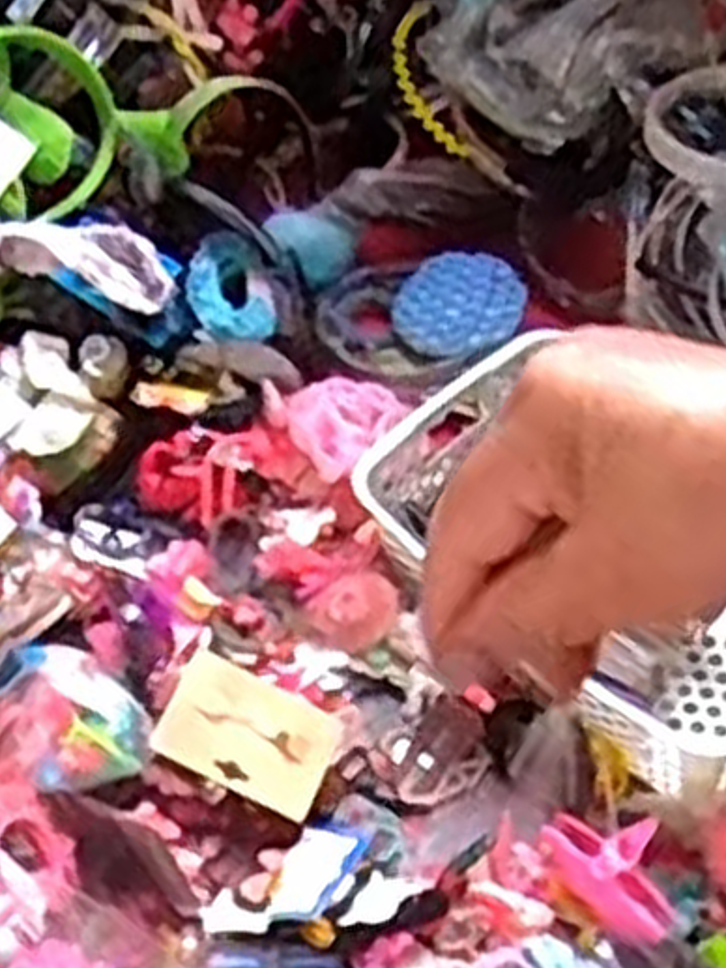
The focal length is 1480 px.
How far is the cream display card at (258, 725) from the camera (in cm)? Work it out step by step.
Opposite edges: (169, 696), (326, 774)
True span ≈ 9.7 cm
Span in pixels = sqrt((326 - 169)^2 + (774 - 696)^2) = 175 px
Distance from the camera = focal length * true span / span in pixels = 1480 * 9.7 / 175 = 82.0 cm
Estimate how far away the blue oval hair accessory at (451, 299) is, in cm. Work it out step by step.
Opposite edges: (391, 303), (527, 303)
True span ≈ 10.0 cm
Span in pixels = 527 - 391 = 136 px
Distance from the camera = focal length * true span / span in pixels = 1480 * 10.0 / 136 = 108.8 cm
